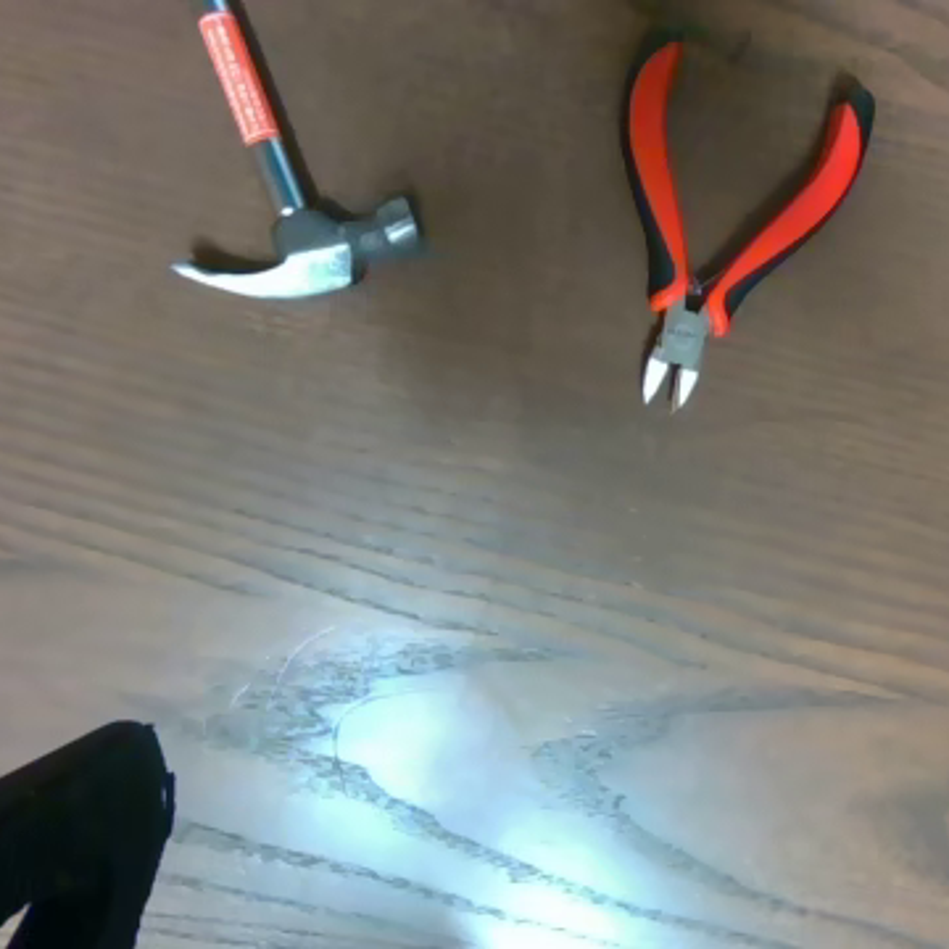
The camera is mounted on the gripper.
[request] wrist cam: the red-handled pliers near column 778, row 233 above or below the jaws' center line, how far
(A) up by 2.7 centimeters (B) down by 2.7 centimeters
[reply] A
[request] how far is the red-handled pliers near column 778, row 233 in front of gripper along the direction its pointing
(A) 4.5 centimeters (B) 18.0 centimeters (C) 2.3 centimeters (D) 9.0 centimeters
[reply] B
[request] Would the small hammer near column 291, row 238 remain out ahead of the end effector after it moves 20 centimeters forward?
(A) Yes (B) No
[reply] B
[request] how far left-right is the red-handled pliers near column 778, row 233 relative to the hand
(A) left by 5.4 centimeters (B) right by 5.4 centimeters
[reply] B
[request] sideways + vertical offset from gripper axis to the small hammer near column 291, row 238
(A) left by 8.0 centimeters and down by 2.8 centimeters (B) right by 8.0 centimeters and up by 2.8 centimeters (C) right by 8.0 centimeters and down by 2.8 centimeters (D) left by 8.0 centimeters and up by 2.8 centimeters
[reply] D
